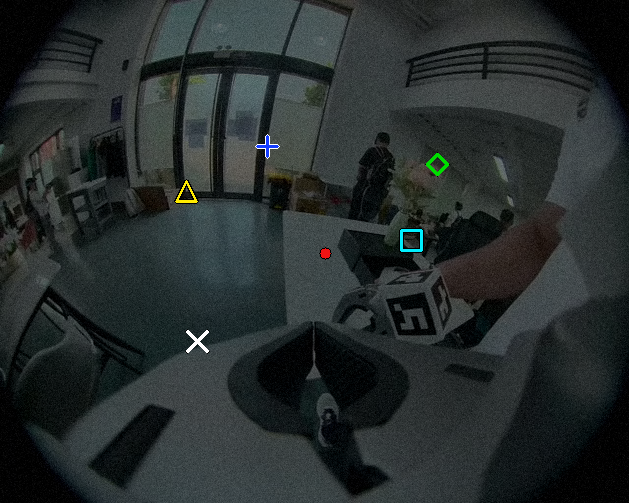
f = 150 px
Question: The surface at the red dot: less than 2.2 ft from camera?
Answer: Yes

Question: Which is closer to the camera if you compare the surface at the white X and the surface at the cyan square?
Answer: The surface at the white X

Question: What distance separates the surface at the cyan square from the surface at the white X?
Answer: 15.8 ft

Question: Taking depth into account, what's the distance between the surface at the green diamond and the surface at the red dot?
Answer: 15.7 ft

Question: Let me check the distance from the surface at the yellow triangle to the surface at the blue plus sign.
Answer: 6.0 ft

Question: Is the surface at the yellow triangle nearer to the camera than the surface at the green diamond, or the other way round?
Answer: The surface at the yellow triangle

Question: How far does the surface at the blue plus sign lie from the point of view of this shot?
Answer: 7.7 ft

